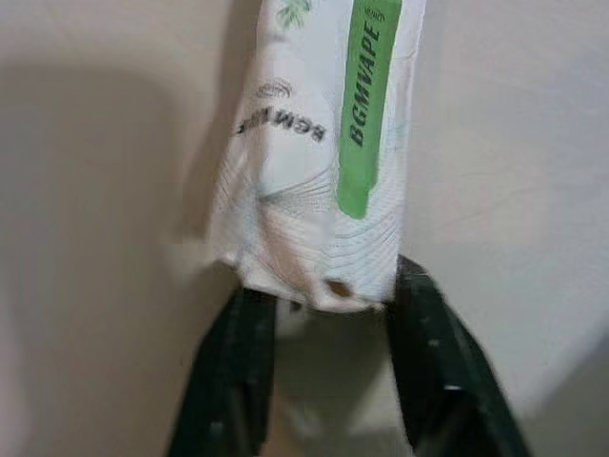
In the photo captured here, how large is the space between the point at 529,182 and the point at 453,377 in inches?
2.91

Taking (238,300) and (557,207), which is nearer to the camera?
(238,300)

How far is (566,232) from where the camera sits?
0.376 feet

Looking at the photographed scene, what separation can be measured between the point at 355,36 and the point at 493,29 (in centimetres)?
5.5

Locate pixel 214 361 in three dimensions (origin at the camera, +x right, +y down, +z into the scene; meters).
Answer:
(-0.016, 0.024, 0.069)

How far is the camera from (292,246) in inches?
3.07

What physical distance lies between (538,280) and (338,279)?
0.069 meters

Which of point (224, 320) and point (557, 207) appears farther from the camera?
point (557, 207)

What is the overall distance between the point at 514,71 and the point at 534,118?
0.051 ft

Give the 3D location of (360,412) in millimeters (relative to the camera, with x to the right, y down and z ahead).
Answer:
(14, 47, 98)

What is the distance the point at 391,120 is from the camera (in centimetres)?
9.6

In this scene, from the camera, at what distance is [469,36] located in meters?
0.118

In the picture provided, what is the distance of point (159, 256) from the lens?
0.097 meters

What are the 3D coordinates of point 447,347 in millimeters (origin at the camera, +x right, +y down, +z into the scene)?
(27, 23, 73)

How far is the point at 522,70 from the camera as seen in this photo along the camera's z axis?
4.68 inches

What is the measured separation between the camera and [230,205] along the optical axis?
0.078 meters

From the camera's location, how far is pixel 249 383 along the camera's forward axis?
2.68 inches

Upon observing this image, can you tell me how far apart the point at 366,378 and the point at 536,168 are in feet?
0.262

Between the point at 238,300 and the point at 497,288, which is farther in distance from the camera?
the point at 497,288

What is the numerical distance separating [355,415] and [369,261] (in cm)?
4.2

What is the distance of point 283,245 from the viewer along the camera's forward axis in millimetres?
78
